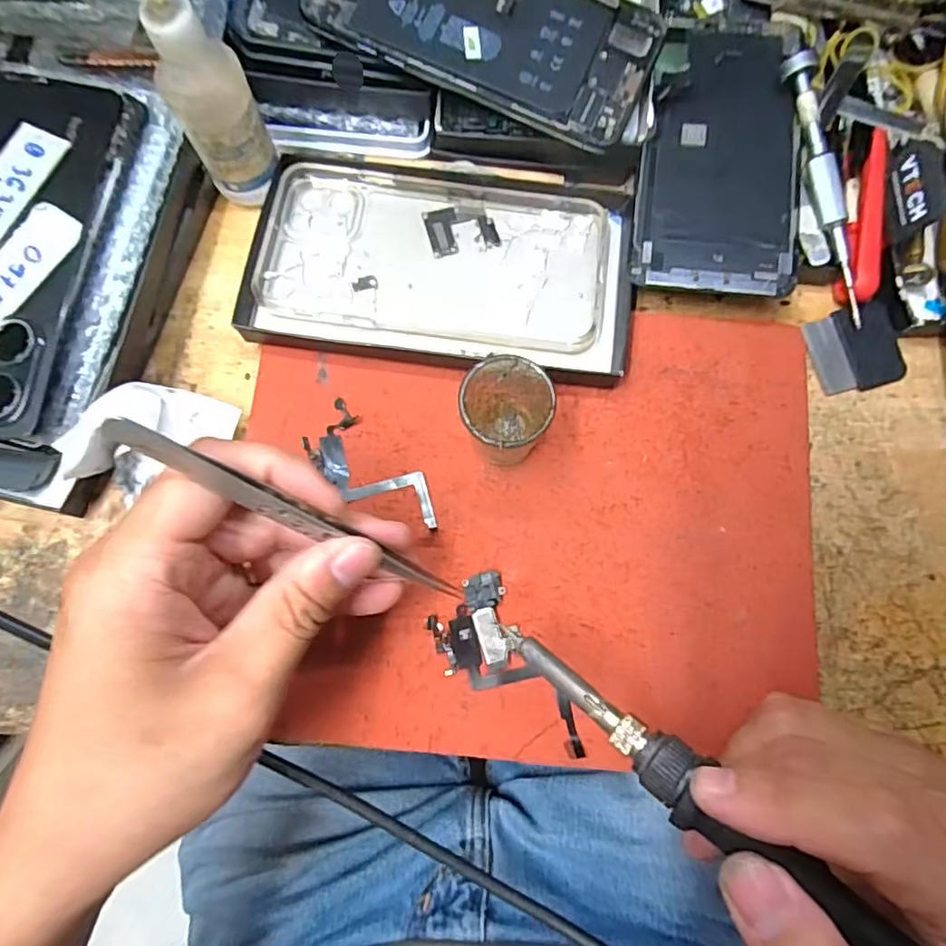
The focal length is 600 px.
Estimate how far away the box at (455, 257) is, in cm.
28.6
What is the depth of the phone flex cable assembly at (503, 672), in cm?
24.9
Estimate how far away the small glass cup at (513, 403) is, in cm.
25.1
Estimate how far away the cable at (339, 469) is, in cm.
26.8
